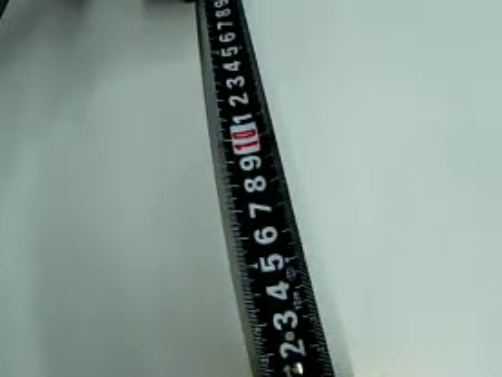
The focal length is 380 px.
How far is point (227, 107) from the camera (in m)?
0.148
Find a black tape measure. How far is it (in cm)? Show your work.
Pixel: (272, 278)
Edges: (224, 209), (287, 193)
Size in pixels = √((287 − 224)² + (209 − 193)²) = 65 px
Physical size ≈ 2.2 cm
Depth = focal length × physical size ÷ size in pixels = 380 × 2.2 ÷ 65 = 12.9 cm
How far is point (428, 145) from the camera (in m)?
0.156
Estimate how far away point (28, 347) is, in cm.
12.5
